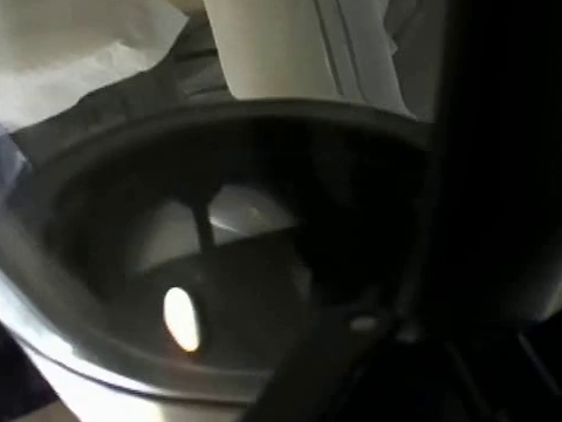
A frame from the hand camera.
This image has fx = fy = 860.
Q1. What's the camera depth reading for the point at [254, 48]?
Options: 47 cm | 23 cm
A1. 47 cm

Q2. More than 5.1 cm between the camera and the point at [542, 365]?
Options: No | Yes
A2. Yes

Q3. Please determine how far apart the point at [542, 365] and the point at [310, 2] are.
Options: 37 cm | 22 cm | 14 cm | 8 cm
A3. 37 cm

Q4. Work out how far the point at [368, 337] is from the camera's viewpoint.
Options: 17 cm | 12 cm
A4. 12 cm

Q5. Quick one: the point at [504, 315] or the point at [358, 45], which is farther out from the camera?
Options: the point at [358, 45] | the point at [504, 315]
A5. the point at [358, 45]

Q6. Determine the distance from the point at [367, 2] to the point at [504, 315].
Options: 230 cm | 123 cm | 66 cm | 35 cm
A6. 35 cm

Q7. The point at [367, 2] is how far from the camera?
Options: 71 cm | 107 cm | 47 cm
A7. 47 cm

